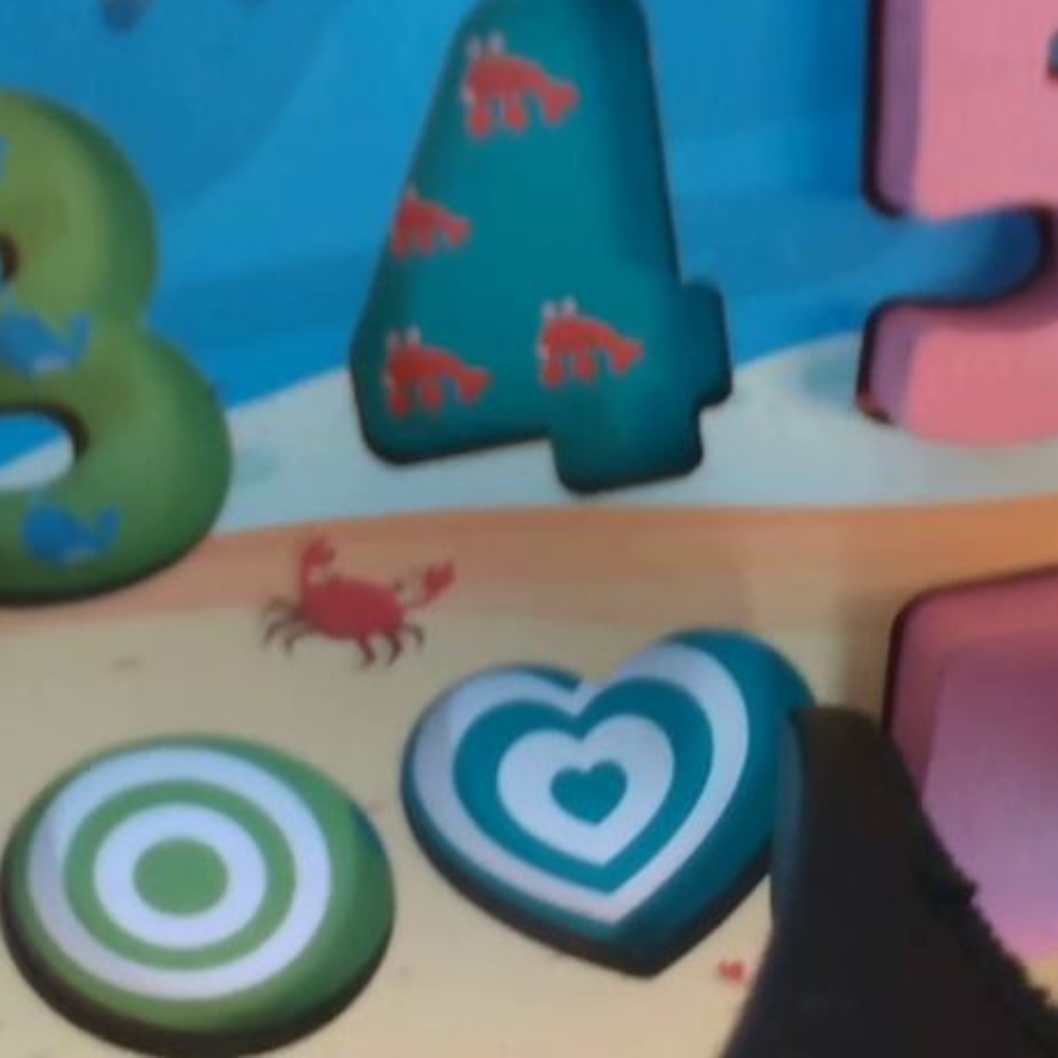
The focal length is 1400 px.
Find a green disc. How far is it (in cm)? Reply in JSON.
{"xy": [197, 897], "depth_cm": 13.0}
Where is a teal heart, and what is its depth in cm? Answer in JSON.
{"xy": [604, 814], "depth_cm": 13.0}
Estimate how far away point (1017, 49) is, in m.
0.098
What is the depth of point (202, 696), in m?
0.120
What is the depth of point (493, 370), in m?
0.113
